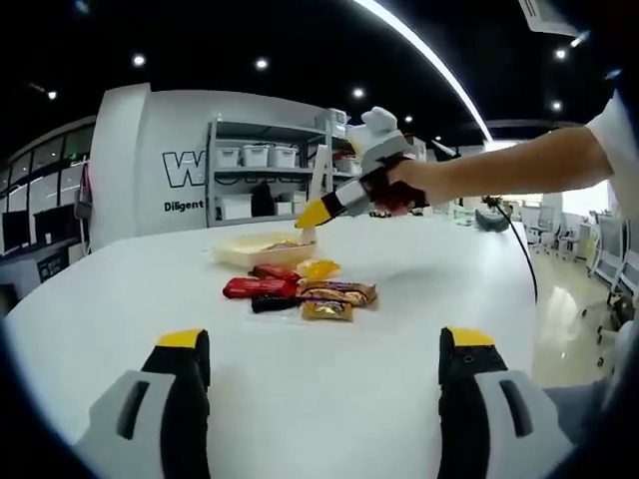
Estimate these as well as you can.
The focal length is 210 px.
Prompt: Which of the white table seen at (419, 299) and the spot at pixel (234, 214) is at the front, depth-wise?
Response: white table seen at (419, 299)

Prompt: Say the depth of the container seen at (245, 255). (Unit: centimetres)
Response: 30

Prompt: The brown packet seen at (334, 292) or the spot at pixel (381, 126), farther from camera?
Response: spot at pixel (381, 126)

